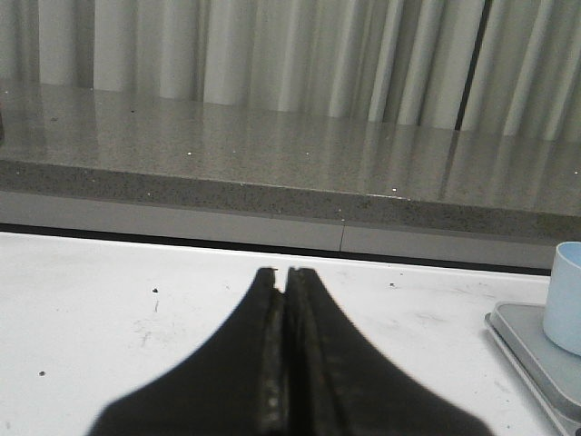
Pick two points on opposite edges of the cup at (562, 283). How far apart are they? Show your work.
Real span ≈ 9.4 cm
Edge pixels: (562, 242), (562, 348)
Span in pixels = 348 - 242 = 106 px
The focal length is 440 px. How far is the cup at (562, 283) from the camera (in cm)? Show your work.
Distance from the camera = focal length × real span / span in pixels = 440 × 9.4 / 106 = 39.0 cm
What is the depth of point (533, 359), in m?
0.39
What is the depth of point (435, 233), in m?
0.61
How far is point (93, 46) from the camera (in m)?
1.13
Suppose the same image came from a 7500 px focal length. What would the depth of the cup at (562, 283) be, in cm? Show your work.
Distance from the camera = focal length × real span / span in pixels = 7500 × 9.4 / 106 = 665.1 cm
